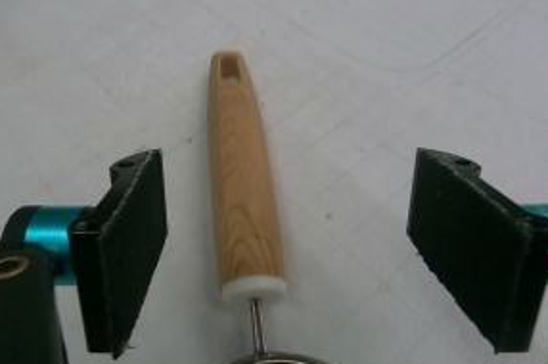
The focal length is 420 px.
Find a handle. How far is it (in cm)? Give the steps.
Pixel: (244, 202)
Edge pixels: (211, 179), (270, 174)
Size in pixels = √((270 - 211)² + (179 - 174)²) = 59 px
Real size ≈ 2.1 cm
Depth = focal length × real size / size in pixels = 420 × 2.1 / 59 = 14.9 cm
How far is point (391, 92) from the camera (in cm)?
19.4
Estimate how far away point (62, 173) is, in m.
0.178
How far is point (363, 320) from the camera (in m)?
0.133
